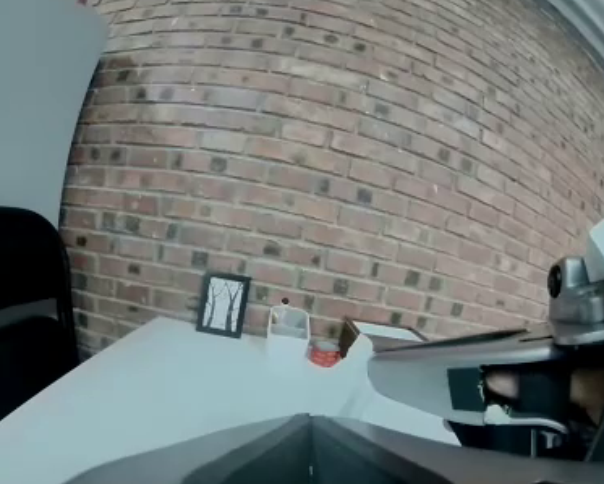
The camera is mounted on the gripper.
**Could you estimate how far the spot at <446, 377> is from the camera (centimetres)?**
around 8.3 cm

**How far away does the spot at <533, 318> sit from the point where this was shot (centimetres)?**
around 65.4 cm

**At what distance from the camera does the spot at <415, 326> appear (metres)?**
around 0.621 m

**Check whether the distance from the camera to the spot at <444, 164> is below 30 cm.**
no

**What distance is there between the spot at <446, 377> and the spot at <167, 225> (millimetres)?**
around 642 mm

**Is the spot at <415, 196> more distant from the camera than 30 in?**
no

